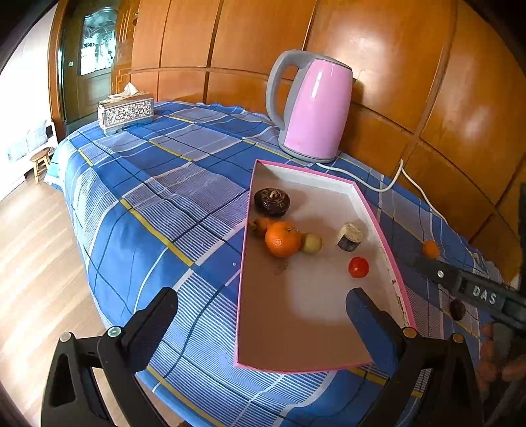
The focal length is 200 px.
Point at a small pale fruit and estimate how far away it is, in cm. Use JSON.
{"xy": [311, 242], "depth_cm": 21.7}
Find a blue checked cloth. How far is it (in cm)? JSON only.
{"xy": [156, 196], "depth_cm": 25.4}
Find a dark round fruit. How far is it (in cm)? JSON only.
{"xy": [273, 202], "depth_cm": 25.3}
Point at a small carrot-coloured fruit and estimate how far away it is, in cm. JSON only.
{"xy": [430, 248], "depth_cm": 27.7}
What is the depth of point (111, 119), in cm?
37.3
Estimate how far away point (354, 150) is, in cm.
51.3
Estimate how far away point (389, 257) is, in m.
0.219
